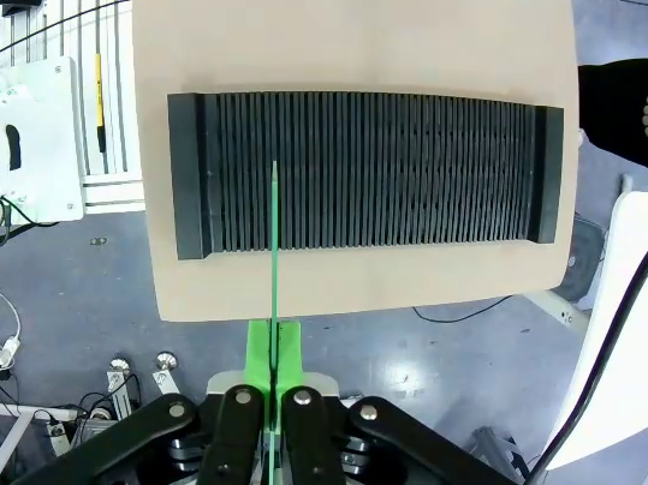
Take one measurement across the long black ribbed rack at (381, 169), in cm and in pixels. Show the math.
Actual size ~ 17.7 cm
Edges: (364, 93), (371, 245)
Size in pixels = sqrt((371 - 364)**2 + (245 - 93)**2) = 152 px
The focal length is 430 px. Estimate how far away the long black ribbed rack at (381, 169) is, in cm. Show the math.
Distance = focal length * actual size / size in pixels = 430 * 17.7 / 152 = 50.1 cm
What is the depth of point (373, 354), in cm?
159.3
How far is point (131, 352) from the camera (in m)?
1.52
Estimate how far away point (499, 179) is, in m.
0.48
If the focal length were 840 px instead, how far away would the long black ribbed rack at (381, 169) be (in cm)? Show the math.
Distance = focal length * actual size / size in pixels = 840 * 17.7 / 152 = 97.8 cm
